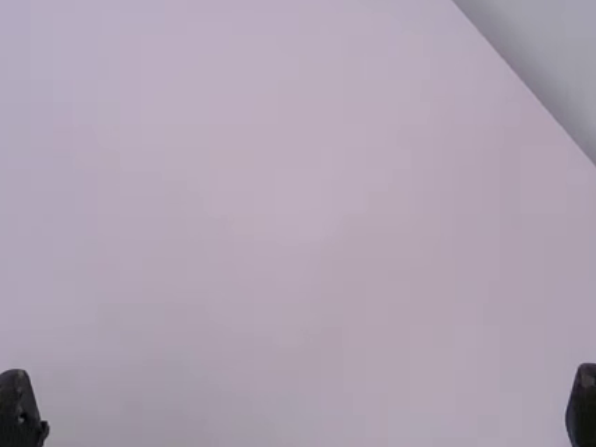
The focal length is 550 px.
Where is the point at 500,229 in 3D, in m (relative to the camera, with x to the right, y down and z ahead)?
(0.133, 0.004, 0.358)

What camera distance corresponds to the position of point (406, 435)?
28.6 cm

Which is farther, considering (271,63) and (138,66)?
(271,63)

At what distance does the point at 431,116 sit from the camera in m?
0.36

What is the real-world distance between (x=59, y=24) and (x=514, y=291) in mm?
305

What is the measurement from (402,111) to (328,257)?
0.12 m

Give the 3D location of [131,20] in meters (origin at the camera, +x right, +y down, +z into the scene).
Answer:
(-0.090, -0.111, 0.293)

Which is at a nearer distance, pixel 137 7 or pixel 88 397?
pixel 88 397

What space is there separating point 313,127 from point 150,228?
0.12 metres

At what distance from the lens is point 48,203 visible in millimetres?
247

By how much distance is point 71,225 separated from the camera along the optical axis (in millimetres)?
248

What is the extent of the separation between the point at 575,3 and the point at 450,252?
212mm

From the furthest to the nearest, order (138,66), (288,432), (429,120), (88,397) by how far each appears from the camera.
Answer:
1. (429,120)
2. (138,66)
3. (288,432)
4. (88,397)

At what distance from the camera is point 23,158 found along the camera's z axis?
0.814 ft

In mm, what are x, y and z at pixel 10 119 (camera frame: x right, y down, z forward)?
(-133, -48, 251)

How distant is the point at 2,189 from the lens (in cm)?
24.1

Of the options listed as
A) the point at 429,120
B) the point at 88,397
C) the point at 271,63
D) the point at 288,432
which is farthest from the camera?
the point at 429,120

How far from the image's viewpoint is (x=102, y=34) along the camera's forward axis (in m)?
0.28

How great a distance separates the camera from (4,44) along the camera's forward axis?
0.852 ft

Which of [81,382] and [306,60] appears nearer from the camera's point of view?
[81,382]

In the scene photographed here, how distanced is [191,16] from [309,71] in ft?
0.25

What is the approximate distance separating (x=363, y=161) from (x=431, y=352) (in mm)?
116

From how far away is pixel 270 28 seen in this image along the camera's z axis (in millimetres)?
331
